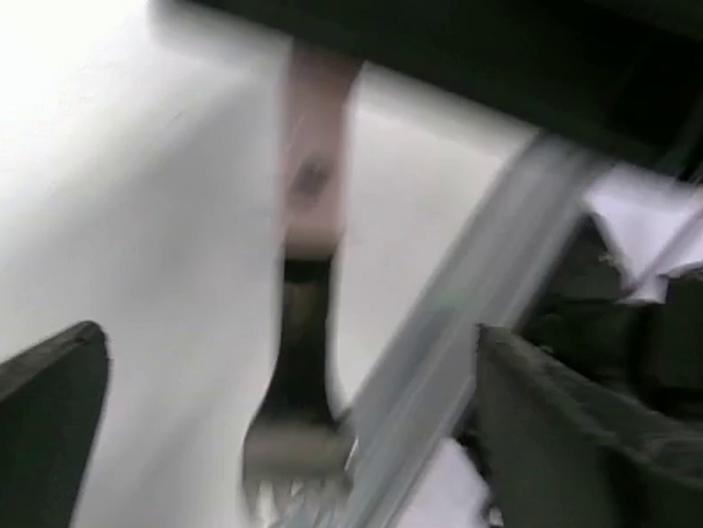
The z-distance from the camera to the point at (143,216) is 269 millimetres.
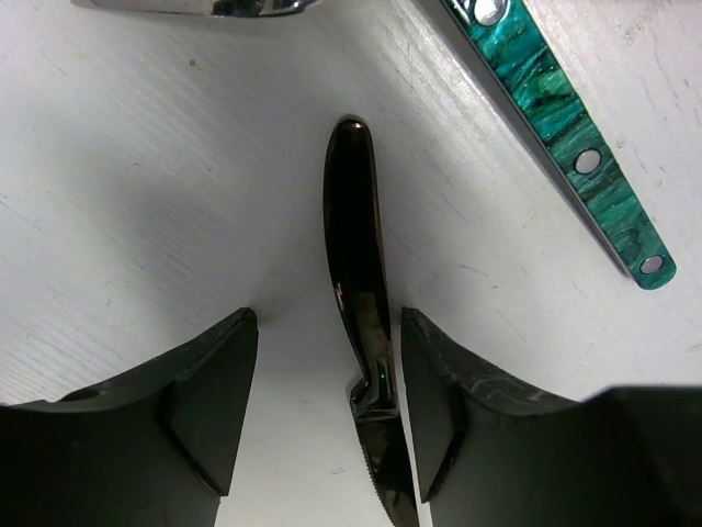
The z-distance from the camera to the point at (408,65) is 107 millimetres.
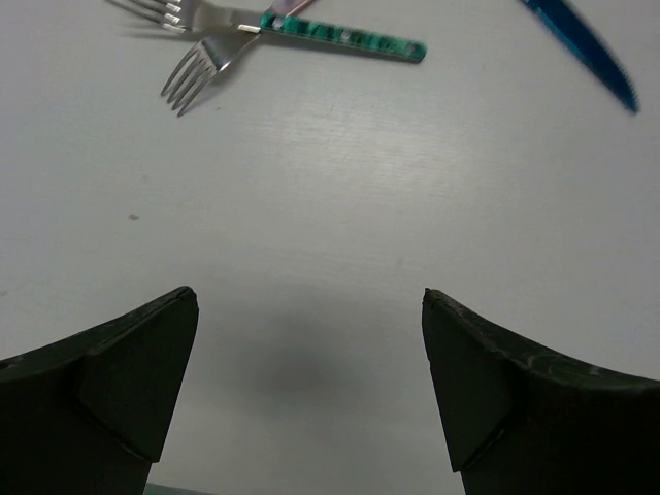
The z-distance from the camera to the point at (585,393) is 55 millimetres.
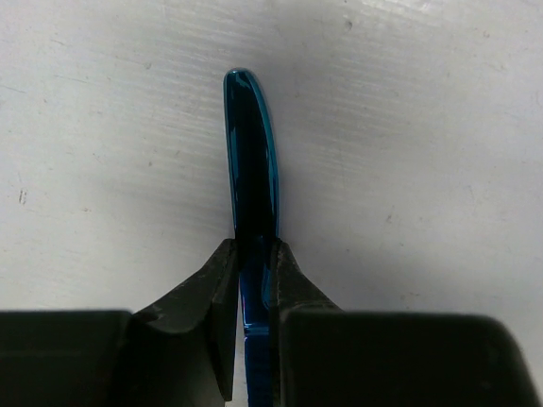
The z-distance from the camera to the point at (200,78) is 121 millimetres.
